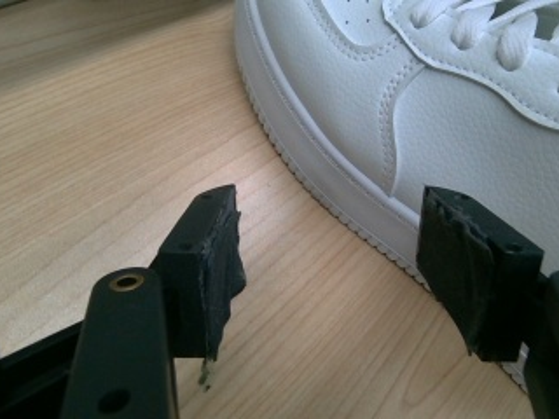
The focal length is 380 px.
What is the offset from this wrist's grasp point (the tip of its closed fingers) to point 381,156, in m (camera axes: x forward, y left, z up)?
(0.022, -0.023, 0.021)

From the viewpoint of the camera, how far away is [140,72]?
173 millimetres

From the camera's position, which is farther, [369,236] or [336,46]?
[369,236]

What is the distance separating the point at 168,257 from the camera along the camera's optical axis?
0.235 ft

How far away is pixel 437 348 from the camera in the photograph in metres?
0.15

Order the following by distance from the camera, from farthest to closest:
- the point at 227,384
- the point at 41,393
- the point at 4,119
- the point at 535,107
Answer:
the point at 4,119
the point at 227,384
the point at 535,107
the point at 41,393

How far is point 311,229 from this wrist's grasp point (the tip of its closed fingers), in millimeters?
50

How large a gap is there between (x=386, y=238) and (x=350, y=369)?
5.2 cm

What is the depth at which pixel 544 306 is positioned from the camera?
0.07m

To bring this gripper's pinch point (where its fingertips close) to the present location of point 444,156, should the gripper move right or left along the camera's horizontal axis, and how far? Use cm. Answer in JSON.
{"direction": "right", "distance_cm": 4.1}

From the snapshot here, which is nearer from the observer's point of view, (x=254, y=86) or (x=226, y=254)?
(x=226, y=254)

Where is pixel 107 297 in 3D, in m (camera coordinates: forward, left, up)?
(0.065, 0.029, -0.015)

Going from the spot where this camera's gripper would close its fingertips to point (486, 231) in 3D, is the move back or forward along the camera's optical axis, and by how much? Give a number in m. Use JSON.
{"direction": "back", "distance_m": 0.036}

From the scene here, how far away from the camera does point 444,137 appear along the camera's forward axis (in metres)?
0.12

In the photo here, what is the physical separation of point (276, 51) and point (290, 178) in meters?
0.05

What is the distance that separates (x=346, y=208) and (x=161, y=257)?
0.322ft

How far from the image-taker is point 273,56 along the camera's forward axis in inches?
6.05

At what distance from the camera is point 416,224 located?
13.7 cm

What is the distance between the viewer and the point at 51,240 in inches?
5.35

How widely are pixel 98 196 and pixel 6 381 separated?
95 mm

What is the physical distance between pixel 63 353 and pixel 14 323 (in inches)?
2.93

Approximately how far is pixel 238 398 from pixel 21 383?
0.08 metres

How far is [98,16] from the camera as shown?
0.18 metres

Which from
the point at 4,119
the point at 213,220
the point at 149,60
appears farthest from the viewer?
the point at 149,60

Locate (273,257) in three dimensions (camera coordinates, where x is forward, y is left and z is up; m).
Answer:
(0.152, 0.002, -0.019)

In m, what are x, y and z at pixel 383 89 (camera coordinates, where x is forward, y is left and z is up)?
(0.129, -0.036, 0.041)

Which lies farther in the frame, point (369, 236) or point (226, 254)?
point (369, 236)
